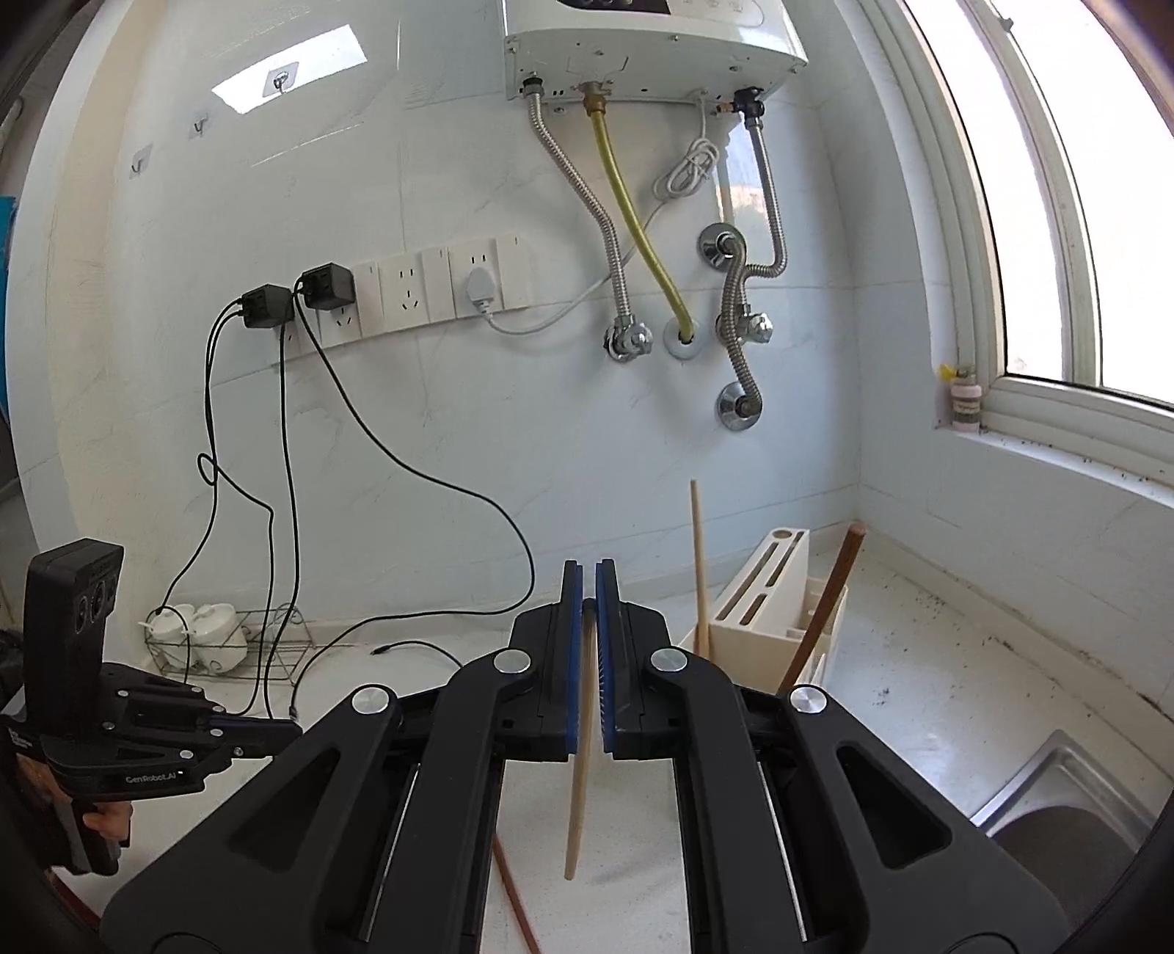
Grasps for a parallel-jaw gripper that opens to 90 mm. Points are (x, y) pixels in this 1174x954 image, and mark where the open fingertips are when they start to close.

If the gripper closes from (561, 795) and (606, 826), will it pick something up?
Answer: Yes

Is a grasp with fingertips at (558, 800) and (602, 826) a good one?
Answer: Yes

